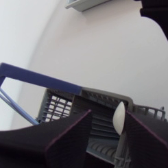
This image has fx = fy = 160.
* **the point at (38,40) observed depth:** 0.733 meters.
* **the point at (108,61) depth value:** 0.326 meters.
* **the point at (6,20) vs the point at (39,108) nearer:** The point at (39,108).
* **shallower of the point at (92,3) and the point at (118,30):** The point at (118,30).
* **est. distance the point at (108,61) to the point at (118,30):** 0.080 meters.
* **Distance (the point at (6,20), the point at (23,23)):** 0.086 meters.
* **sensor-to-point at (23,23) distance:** 0.671 meters.
